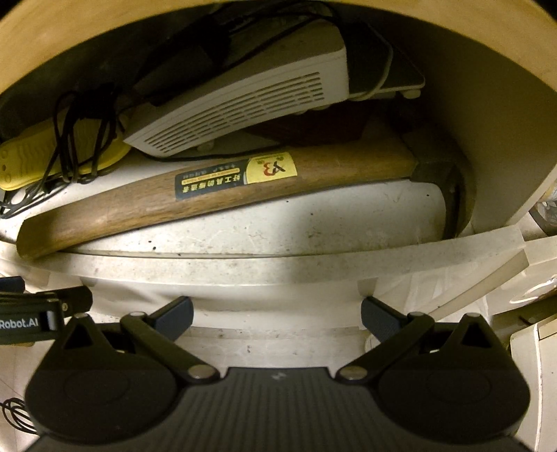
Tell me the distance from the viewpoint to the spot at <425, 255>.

120 millimeters

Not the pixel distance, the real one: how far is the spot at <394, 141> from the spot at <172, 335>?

171 millimeters

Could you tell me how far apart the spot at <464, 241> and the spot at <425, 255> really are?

26 millimeters

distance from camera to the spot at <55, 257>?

129 millimeters

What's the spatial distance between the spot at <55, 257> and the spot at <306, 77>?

192 millimeters

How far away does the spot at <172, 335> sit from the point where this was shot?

106 millimeters

